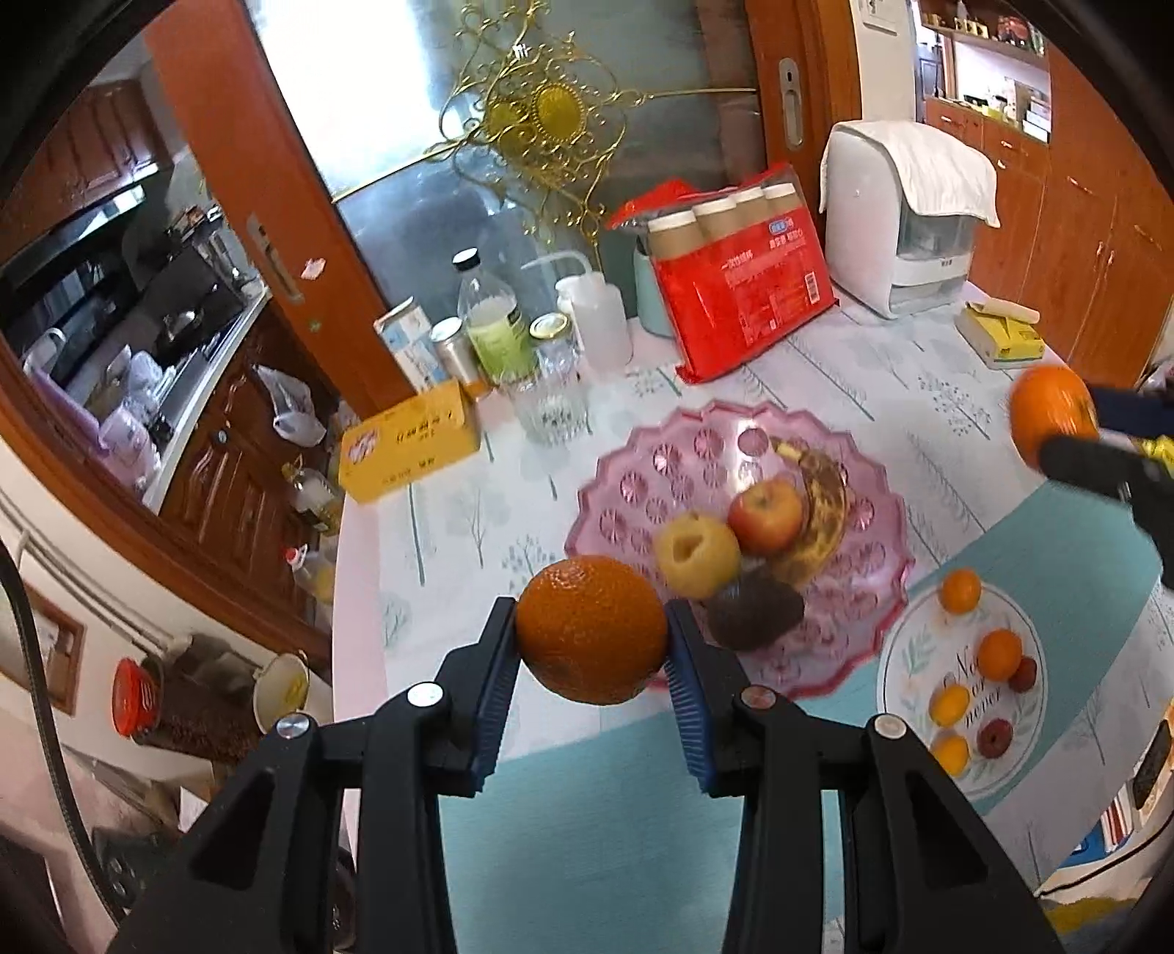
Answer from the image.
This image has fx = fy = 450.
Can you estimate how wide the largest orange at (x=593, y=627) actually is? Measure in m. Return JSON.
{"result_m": 0.036}

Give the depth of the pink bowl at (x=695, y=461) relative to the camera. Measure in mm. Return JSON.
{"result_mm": 417}

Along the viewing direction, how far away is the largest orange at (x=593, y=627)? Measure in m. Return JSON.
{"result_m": 0.099}

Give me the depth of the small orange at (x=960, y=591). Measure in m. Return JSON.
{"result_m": 0.278}

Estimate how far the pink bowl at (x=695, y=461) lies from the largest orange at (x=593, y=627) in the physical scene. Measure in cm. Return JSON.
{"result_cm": 34.0}

